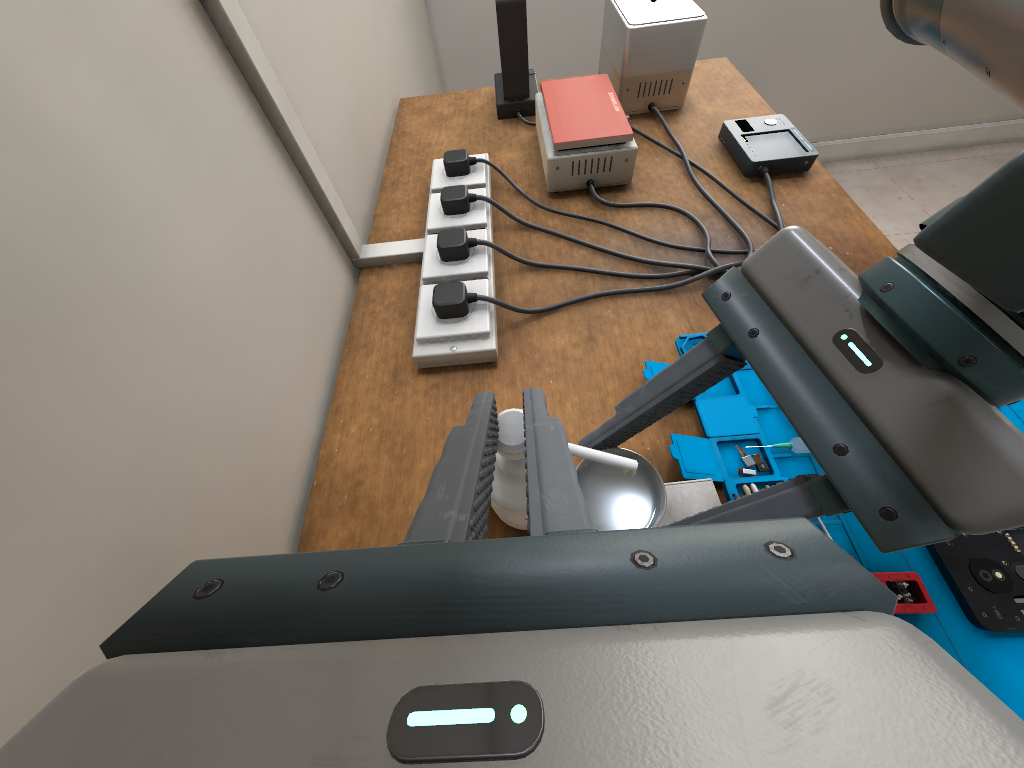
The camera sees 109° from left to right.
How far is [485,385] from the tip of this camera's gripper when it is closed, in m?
0.20

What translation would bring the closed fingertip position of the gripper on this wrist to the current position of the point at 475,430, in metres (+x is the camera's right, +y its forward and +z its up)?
(-0.015, -0.054, -0.005)

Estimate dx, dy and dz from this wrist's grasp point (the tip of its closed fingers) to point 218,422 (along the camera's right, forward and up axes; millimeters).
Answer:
(-220, 67, -14)

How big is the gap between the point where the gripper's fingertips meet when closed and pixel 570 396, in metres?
0.19

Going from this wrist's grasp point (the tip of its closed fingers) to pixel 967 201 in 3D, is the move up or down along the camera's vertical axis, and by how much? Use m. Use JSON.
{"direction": "up", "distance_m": 0.051}

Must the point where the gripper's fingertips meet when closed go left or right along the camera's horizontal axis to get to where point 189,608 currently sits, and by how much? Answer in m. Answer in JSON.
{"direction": "left", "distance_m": 0.058}

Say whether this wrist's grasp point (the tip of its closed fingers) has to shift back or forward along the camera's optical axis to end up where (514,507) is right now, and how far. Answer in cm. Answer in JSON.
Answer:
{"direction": "forward", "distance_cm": 4.6}

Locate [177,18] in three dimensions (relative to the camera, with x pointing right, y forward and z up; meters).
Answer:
(-0.247, 0.271, 0.270)

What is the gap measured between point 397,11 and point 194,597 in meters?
1.26

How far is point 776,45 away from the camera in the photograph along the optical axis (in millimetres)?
1379

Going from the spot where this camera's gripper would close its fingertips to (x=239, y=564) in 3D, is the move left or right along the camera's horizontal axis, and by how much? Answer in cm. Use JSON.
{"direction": "left", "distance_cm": 5.6}

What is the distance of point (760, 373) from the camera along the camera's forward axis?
16.5 centimetres

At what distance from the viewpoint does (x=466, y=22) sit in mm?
1279

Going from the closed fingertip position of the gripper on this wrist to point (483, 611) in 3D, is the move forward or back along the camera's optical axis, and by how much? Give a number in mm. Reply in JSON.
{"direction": "back", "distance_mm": 148}

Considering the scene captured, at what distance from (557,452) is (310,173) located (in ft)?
1.48

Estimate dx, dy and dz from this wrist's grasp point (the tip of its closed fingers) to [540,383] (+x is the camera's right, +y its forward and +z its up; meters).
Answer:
(0.032, 0.194, 0.015)

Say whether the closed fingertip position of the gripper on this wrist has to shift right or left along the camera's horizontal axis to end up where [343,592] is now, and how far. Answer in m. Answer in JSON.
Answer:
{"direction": "left", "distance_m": 0.030}

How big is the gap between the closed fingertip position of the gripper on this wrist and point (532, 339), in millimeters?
237

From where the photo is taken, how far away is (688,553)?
67 millimetres

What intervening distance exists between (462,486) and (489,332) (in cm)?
30.3
